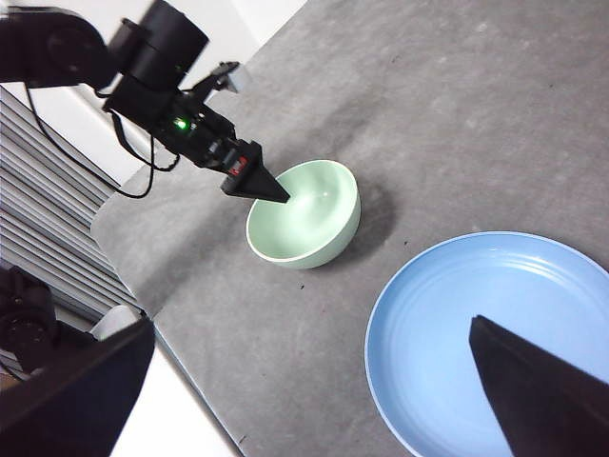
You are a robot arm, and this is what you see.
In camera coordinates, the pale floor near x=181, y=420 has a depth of 45 centimeters.
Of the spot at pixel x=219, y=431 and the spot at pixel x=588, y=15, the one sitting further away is the spot at pixel x=588, y=15.
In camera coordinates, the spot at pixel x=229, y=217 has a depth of 61 centimeters.
